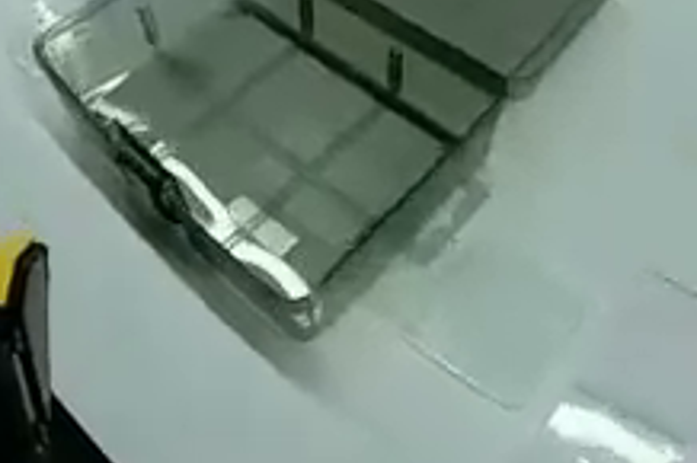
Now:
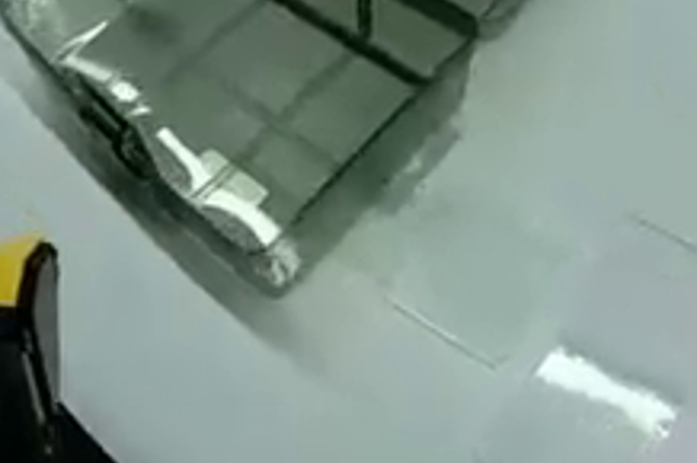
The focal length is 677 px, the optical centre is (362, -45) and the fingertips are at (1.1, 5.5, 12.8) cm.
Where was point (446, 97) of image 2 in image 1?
[471, 153]
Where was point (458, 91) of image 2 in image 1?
[483, 147]
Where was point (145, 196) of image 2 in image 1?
[177, 239]
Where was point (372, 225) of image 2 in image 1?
[400, 273]
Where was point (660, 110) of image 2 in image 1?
[676, 167]
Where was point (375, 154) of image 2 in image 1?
[407, 210]
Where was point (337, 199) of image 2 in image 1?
[369, 251]
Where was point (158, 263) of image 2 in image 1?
[187, 302]
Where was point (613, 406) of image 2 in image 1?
[623, 455]
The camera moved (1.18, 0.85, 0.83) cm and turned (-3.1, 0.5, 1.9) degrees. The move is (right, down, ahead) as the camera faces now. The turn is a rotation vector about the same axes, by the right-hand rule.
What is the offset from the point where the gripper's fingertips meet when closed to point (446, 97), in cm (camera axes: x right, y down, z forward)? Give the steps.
Match in image 1: (471, 153)
Lens distortion: too large to triangulate
Depth ≈ 24.3 cm
Right of the camera = (x − centre x) × depth / focal length = (446 − 362) × 24.3 / 677 = 3.0 cm
Down from the camera = (y − centre y) × depth / focal length = (97 − (-45)) × 24.3 / 677 = 5.1 cm
Offset = (right, down, depth) − fingertips = (3.0, 5.1, 24.3) − (1.1, 5.5, 12.8) = (1.9, -0.4, 11.5) cm
Is that point where the fingertips would close? no
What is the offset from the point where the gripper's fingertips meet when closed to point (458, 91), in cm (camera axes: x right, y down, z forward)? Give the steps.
Match in image 1: (483, 147)
Lens distortion: too large to triangulate
Depth ≈ 25.5 cm
Right of the camera = (x − centre x) × depth / focal length = (458 − 362) × 25.5 / 677 = 3.6 cm
Down from the camera = (y − centre y) × depth / focal length = (91 − (-45)) × 25.5 / 677 = 5.1 cm
Offset = (right, down, depth) − fingertips = (3.6, 5.1, 25.5) − (1.1, 5.5, 12.8) = (2.5, -0.4, 12.7) cm
Is that point where the fingertips would close? no
